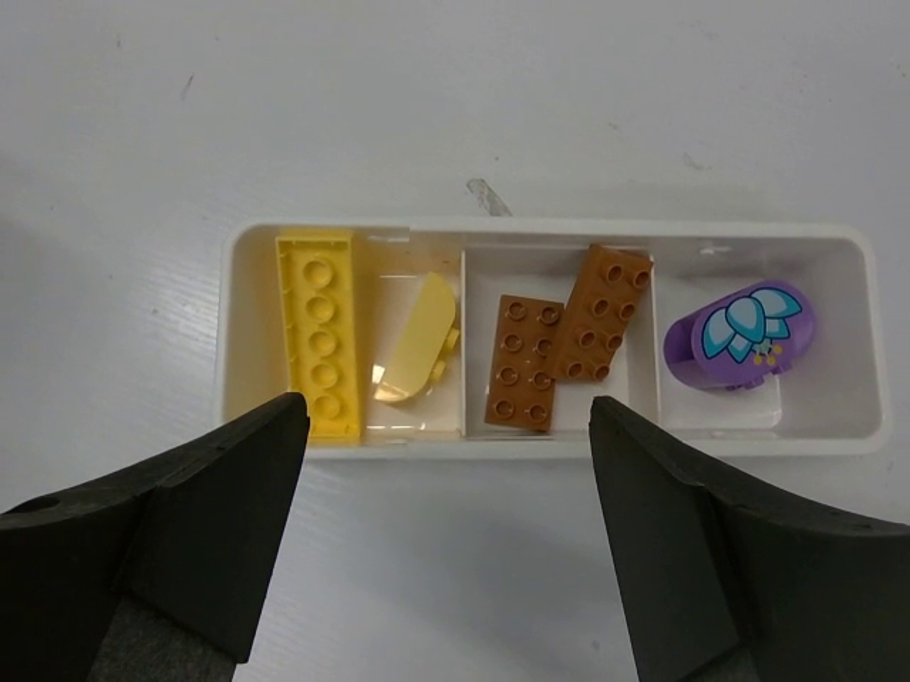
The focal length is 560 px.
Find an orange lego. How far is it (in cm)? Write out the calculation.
Pixel: (614, 277)
Edge pixels: (571, 380), (624, 252)
Span in the image = sqrt((624 - 571)^2 + (380 - 252)^2) = 139 px
Real span ≈ 6.3 cm
Depth = focal length * real span / span in the image = 560 * 6.3 / 139 = 25.4 cm
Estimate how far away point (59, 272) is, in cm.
28.0
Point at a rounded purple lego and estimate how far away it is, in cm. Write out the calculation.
Pixel: (747, 337)
Edge pixels: (674, 374), (811, 305)
Span in the image = sqrt((811 - 674)^2 + (374 - 305)^2) = 153 px
Real span ≈ 6.9 cm
Depth = focal length * real span / span in the image = 560 * 6.9 / 153 = 25.3 cm
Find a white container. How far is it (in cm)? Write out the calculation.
Pixel: (822, 408)
Edge pixels: (553, 219), (553, 458)
Span in the image = 458 - 219 = 239 px
Real span ≈ 10.2 cm
Depth = focal length * real span / span in the image = 560 * 10.2 / 239 = 23.9 cm
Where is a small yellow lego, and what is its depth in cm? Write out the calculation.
Pixel: (428, 340)
Edge pixels: (400, 400), (450, 289)
Span in the image = sqrt((450 - 400)^2 + (400 - 289)^2) = 122 px
Real span ≈ 5.4 cm
Depth = focal length * real span / span in the image = 560 * 5.4 / 122 = 24.8 cm
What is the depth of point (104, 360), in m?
0.275
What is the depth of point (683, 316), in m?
0.292
